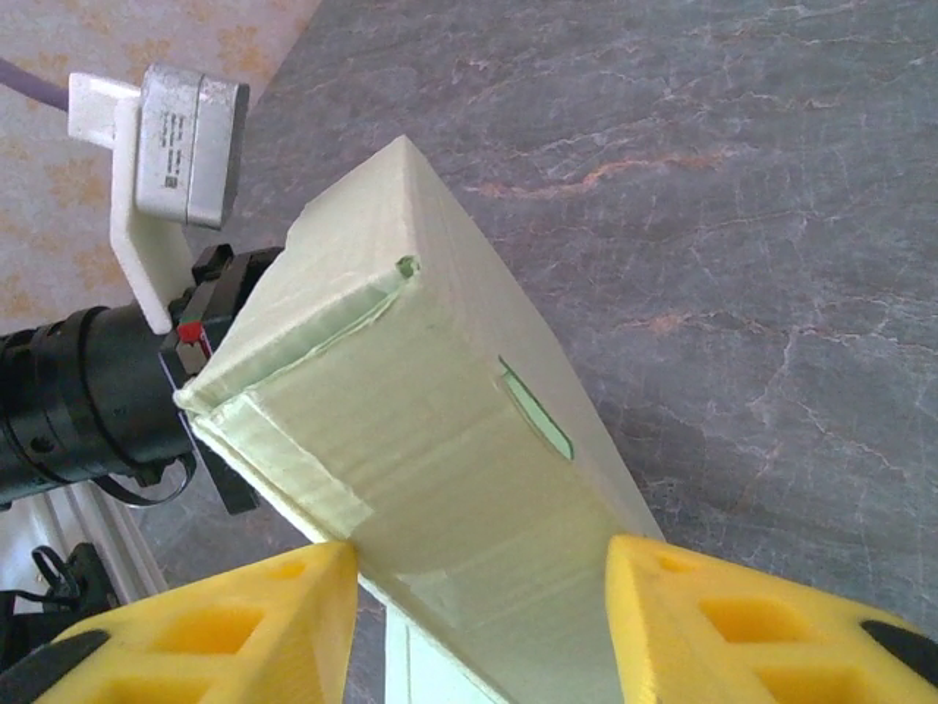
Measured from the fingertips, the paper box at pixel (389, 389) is 1.4 in away.
